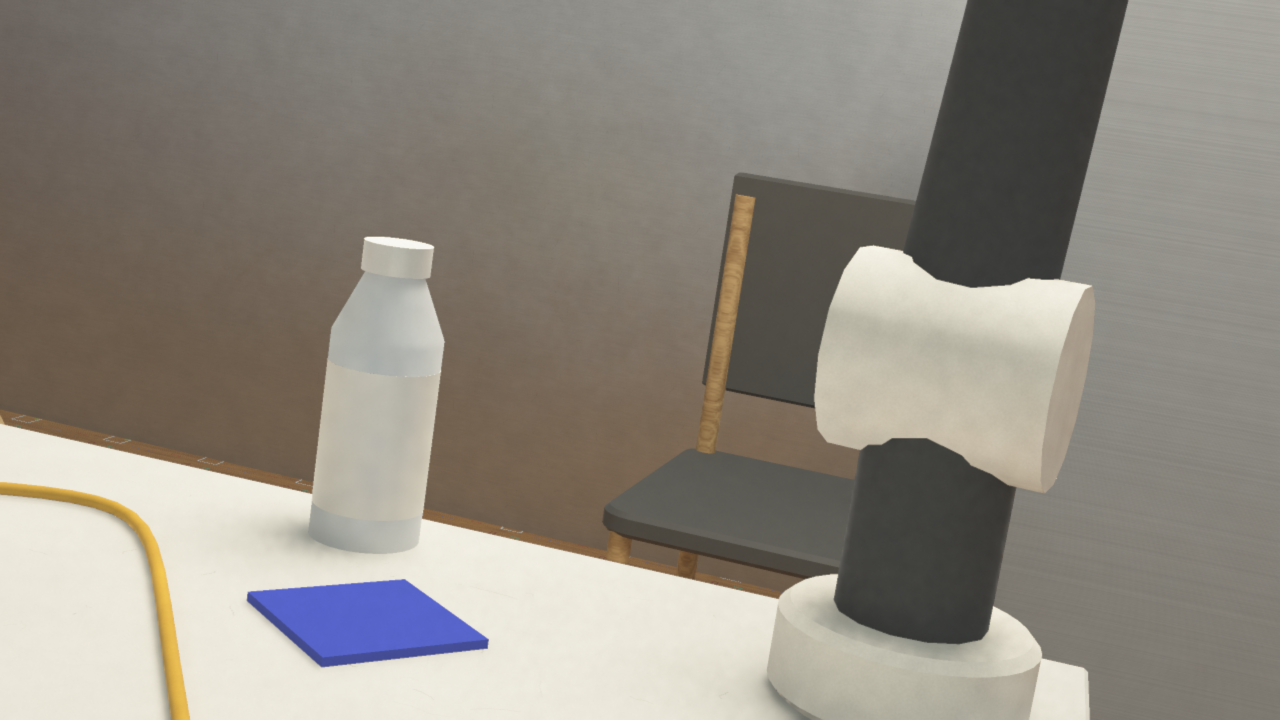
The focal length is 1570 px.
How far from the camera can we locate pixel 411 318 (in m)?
0.672

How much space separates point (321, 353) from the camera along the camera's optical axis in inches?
132.70

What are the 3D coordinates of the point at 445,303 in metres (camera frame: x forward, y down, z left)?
(3.273, -0.117, 0.404)

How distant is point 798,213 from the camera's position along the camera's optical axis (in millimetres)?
2126

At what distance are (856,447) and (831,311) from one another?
5.8 cm

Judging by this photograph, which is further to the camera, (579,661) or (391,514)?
(391,514)

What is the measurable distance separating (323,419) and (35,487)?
0.130m

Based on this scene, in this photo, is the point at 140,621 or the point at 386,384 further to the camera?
the point at 386,384

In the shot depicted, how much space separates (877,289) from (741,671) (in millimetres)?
160

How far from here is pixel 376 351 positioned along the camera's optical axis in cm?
66.6

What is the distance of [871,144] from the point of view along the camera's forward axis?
2979mm

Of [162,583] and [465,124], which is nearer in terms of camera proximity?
[162,583]

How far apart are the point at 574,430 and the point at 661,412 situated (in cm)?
19.1

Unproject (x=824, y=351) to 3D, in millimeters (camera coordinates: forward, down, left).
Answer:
(559, -3, -66)

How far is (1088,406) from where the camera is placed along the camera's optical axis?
210.8 centimetres

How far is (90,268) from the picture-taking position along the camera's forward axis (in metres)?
3.511

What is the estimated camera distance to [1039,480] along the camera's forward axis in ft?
1.791

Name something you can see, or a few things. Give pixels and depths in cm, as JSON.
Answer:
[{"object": "bottle", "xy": [379, 405], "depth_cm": 67.0}]
